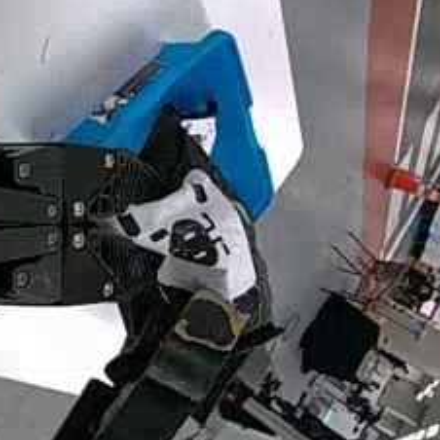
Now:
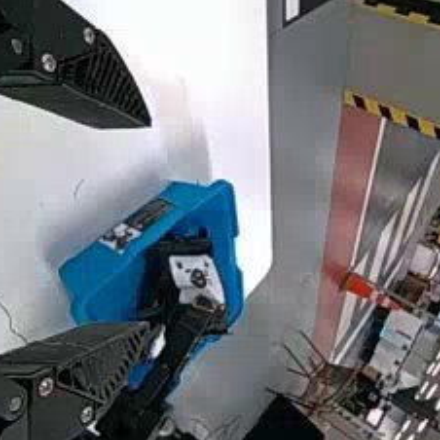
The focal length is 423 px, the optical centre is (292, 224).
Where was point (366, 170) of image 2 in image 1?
[405, 54]
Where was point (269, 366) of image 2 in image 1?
[320, 267]
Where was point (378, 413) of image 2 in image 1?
[431, 305]
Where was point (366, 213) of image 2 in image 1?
[407, 104]
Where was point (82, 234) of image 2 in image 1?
[66, 112]
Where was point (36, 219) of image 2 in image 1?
[3, 90]
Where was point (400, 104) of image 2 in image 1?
out of view
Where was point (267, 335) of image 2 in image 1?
[314, 238]
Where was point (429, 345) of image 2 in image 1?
out of view
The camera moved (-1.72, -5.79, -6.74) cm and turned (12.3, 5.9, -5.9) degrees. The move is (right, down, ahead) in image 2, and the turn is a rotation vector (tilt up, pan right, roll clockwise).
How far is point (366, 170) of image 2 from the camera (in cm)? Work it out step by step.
Same point in image 1: (405, 54)
Lens distortion: small
Corrected for the turn = (405, 54) rotated by (-12.3, -5.9, 5.9) degrees = (365, 164)
Disparity in y = 164 - 170 = -6 px, too small to triangulate
Depth by eye ≈ 404.7 cm
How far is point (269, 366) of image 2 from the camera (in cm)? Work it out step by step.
Same point in image 1: (320, 267)
Lens distortion: small
Corrected for the turn = (320, 267) rotated by (-12.3, -5.9, 5.9) degrees = (267, 363)
Disparity in y = 363 - 366 = -3 px, too small to triangulate
Depth by eye ≈ 423.8 cm
